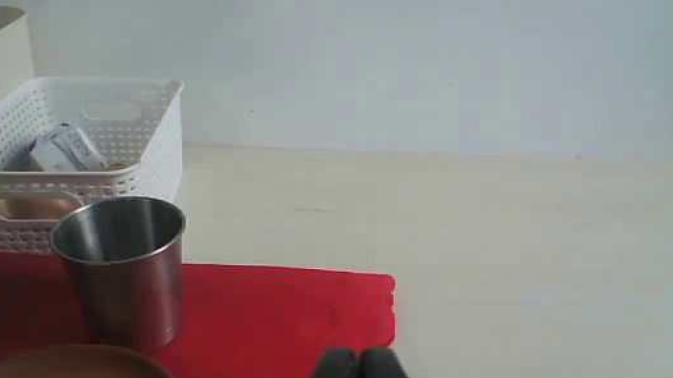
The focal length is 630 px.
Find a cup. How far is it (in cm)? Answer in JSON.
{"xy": [118, 246], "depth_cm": 41.6}
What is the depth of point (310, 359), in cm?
39.5
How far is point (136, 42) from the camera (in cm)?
64.7
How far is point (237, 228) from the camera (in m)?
0.548
